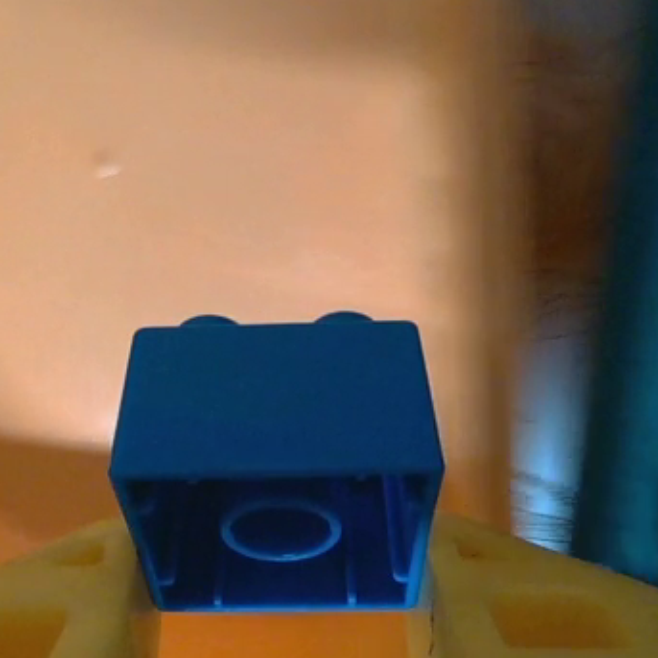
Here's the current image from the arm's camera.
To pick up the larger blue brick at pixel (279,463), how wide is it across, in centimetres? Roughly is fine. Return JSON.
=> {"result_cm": 3}
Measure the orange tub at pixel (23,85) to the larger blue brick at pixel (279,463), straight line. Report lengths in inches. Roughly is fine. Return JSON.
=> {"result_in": 5}
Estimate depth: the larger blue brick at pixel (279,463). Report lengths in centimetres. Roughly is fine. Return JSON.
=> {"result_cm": 7}
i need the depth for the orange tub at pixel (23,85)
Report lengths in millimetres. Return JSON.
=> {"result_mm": 162}
